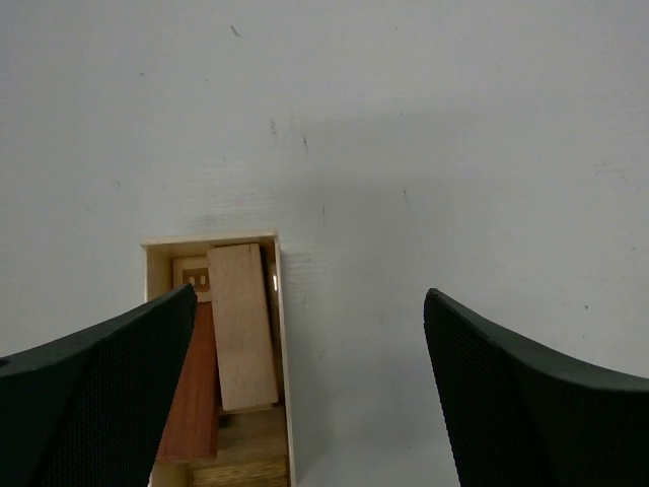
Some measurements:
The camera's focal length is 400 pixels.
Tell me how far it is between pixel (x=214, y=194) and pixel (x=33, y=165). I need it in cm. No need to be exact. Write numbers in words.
thirteen centimetres

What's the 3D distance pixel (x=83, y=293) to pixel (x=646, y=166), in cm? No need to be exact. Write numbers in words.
forty-five centimetres

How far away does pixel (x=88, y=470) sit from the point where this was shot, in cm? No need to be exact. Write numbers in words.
eight centimetres

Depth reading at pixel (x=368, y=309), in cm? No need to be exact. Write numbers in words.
twenty-nine centimetres

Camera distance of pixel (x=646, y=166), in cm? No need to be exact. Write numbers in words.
thirty-two centimetres

